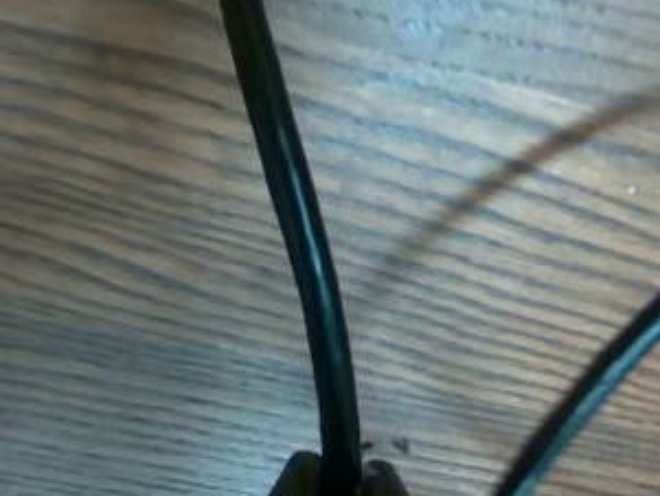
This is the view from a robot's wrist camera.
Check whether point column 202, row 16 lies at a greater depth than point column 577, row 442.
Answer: no
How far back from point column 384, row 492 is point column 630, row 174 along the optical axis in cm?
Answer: 7.9 cm
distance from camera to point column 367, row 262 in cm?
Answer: 15.8 cm
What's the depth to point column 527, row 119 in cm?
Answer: 15.4 cm
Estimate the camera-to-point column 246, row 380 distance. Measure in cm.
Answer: 16.2 cm
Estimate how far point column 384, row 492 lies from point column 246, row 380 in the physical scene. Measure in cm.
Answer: 8.5 cm
